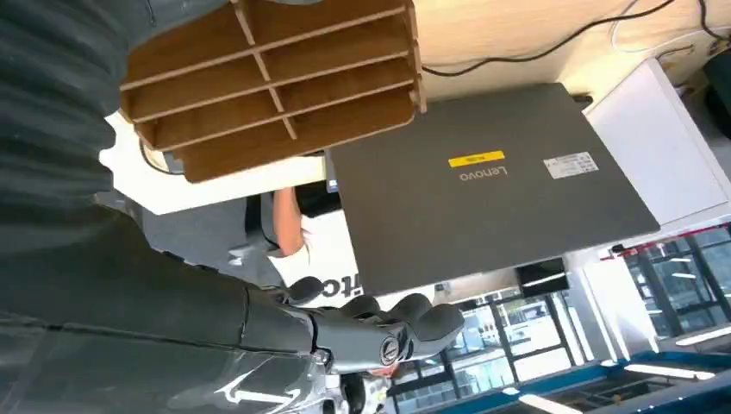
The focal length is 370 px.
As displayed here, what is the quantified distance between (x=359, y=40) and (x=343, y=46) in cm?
1.2

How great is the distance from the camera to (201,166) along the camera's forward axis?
30.5cm

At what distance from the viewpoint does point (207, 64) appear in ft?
0.765

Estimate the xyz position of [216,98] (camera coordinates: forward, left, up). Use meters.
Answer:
(0.262, 0.105, 0.078)

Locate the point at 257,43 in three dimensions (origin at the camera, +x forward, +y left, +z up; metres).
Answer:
(0.231, 0.068, 0.103)

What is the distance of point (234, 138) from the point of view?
304 mm

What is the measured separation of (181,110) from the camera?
264 millimetres

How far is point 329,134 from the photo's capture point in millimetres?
299

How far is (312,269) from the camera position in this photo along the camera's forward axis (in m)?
1.032

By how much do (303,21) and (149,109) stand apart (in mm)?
125

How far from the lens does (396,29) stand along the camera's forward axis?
0.854 feet

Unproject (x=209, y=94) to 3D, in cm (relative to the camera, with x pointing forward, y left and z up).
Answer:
(26.1, 11.1, 8.1)

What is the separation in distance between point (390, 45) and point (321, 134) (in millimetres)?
86

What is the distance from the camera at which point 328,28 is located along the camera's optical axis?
0.236 meters

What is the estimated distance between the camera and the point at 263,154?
11.92 inches
